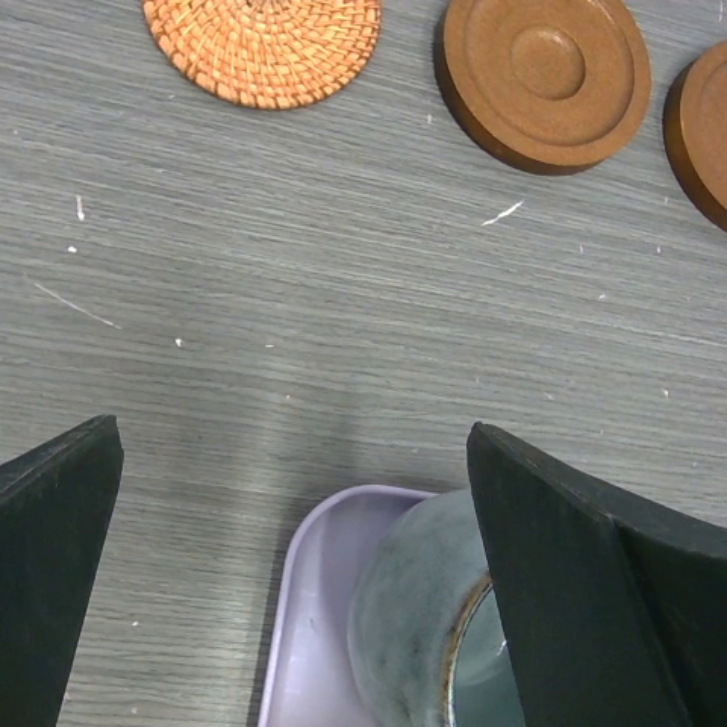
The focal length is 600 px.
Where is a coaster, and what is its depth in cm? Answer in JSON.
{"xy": [262, 53], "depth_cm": 25.7}
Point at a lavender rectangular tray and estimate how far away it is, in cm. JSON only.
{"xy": [309, 685], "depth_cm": 22.4}
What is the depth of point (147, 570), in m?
0.222
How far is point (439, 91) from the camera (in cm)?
27.8
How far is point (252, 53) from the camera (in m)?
0.256
